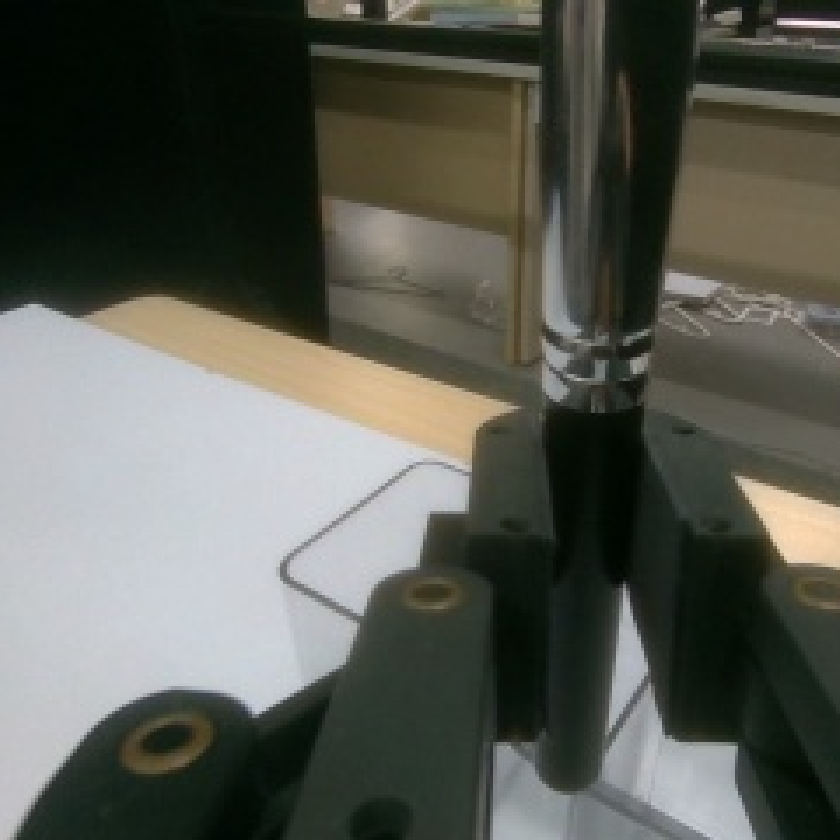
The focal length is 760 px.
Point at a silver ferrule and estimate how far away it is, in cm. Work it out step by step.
Location: (621, 43)
Edges: (543, 204), (669, 207)
Size in the image = sqrt((669 - 543)^2 + (207 - 204)^2) = 126 px
Physical size: about 1.0 cm
Depth = focal length * physical size / size in the image = 760 * 1.0 / 126 = 6.0 cm
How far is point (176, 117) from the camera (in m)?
1.125
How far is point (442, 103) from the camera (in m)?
1.667
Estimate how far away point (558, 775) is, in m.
0.115
